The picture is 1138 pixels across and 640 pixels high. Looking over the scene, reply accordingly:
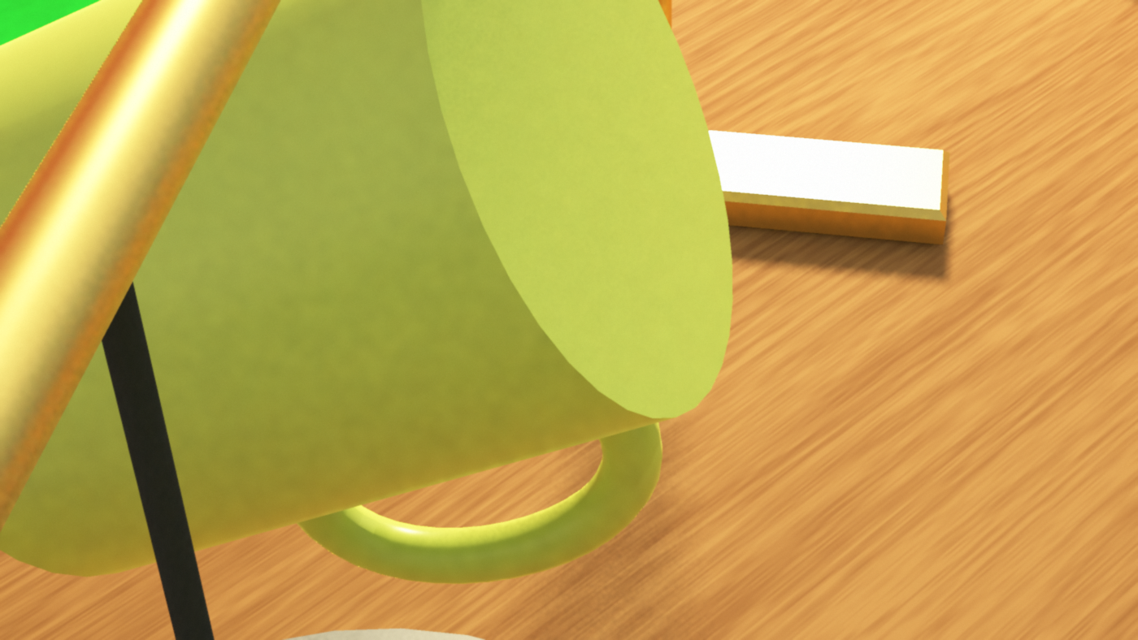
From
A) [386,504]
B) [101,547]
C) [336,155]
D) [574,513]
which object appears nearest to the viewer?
[336,155]

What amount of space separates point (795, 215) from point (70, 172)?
1.248ft

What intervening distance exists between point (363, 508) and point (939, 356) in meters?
0.191

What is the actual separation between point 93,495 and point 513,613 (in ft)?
0.520

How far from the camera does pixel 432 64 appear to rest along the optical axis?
23.9 cm

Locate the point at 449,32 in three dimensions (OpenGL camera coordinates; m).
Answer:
(-0.015, 0.036, -0.246)

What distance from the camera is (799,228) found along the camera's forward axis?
0.518m

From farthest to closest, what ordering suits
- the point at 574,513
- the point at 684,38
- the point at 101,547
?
the point at 684,38, the point at 574,513, the point at 101,547

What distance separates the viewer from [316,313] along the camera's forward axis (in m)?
0.253

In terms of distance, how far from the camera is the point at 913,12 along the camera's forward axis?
0.601 m

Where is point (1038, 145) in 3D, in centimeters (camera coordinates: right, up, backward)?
(13.2, 4.9, -54.8)

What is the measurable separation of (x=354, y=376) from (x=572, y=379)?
0.095 feet

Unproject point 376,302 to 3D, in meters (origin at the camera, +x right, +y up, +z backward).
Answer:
(-0.025, 0.002, -0.249)

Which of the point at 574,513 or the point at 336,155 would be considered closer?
the point at 336,155

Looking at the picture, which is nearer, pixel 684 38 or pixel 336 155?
pixel 336 155

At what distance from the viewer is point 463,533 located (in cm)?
34.2

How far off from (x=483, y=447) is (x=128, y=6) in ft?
0.266

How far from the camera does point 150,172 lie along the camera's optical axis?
0.153 metres

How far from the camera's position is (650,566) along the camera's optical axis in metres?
0.435

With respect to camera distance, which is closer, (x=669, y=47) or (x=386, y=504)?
(x=669, y=47)

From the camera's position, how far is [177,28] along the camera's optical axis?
16.4 cm

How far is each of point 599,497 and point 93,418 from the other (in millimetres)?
89

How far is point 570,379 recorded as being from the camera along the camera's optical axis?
25.3cm
